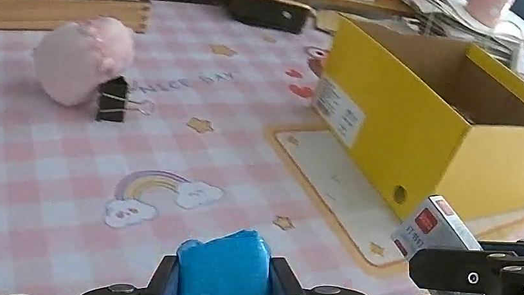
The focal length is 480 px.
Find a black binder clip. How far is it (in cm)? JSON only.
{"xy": [112, 99], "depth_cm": 44.0}
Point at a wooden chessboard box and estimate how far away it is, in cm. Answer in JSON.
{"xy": [40, 0], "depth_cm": 55.8}
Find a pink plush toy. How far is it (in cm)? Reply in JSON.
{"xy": [84, 58], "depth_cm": 40.1}
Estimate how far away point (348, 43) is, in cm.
49.9
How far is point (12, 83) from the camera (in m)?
0.469
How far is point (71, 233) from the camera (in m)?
0.331
